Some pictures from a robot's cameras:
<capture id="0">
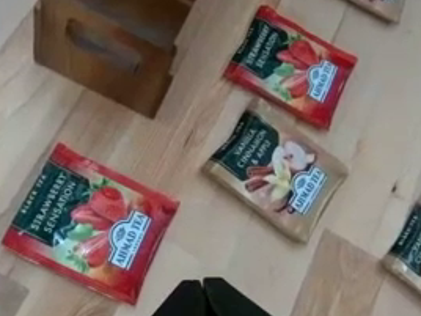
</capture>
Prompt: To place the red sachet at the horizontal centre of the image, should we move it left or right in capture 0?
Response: right

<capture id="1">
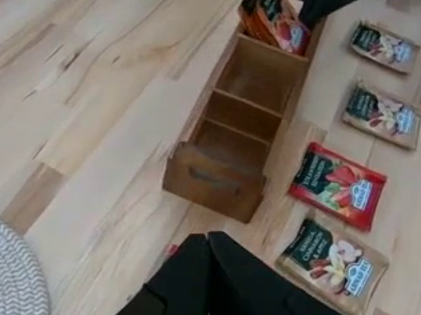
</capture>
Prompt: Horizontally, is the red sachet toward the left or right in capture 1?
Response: right

